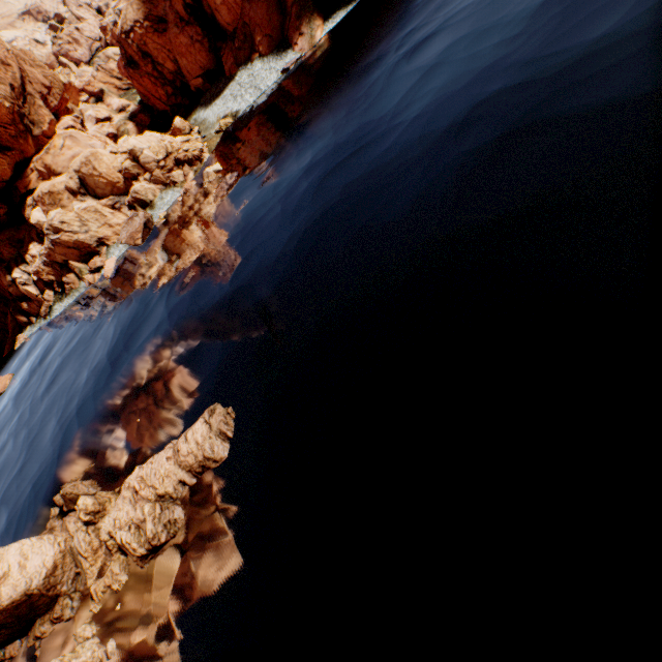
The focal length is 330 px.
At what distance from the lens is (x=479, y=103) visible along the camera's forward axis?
500 inches

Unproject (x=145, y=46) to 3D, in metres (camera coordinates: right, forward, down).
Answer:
(-28.85, 51.44, -44.28)

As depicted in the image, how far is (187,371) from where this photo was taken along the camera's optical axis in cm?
1520

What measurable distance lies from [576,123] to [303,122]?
19.5 metres

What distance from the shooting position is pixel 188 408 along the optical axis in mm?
13609

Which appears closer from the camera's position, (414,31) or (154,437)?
(154,437)

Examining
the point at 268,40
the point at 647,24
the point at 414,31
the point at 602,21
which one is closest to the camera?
the point at 647,24

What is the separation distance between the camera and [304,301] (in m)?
12.8

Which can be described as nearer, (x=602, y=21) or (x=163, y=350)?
(x=602, y=21)

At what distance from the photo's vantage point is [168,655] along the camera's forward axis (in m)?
8.38

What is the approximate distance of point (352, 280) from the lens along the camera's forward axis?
38.6 feet

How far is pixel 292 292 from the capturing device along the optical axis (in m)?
13.6

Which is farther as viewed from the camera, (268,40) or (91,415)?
(268,40)

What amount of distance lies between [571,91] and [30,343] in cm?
5612

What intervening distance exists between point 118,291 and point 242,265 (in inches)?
755

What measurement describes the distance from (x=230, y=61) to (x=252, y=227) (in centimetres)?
3926

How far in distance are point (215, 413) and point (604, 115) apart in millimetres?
15085

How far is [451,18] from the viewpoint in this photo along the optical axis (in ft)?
60.6

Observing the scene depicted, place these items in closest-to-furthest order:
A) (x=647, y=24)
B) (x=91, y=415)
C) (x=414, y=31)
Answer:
1. (x=647, y=24)
2. (x=91, y=415)
3. (x=414, y=31)

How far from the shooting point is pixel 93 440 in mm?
17250

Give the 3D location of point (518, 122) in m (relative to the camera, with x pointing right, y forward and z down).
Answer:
(6.19, 10.92, -6.88)

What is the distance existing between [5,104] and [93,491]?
156ft

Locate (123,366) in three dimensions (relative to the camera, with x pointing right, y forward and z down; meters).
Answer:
(-12.57, 20.06, 2.16)
